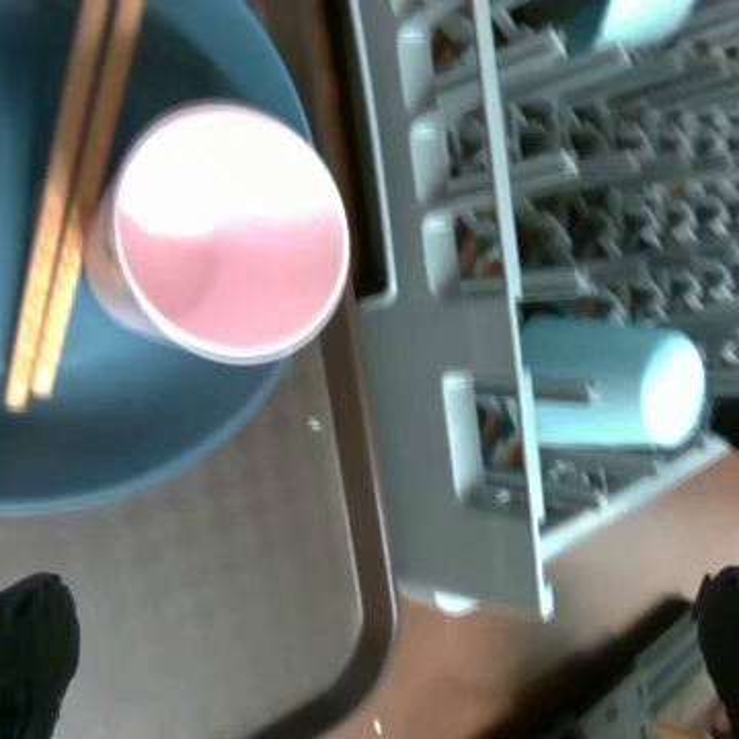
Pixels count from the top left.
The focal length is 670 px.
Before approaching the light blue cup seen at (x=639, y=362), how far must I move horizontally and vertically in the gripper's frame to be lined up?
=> 12.5 centimetres right / 6.6 centimetres down
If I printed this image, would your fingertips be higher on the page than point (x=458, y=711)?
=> yep
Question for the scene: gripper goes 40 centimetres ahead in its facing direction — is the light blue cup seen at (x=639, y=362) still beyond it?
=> nope
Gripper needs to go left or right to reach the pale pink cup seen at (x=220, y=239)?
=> left
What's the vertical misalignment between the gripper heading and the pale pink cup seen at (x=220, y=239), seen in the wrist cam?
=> 0.7 centimetres up
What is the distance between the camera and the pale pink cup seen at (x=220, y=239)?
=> 24.9 centimetres
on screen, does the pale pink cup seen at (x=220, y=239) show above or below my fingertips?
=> above
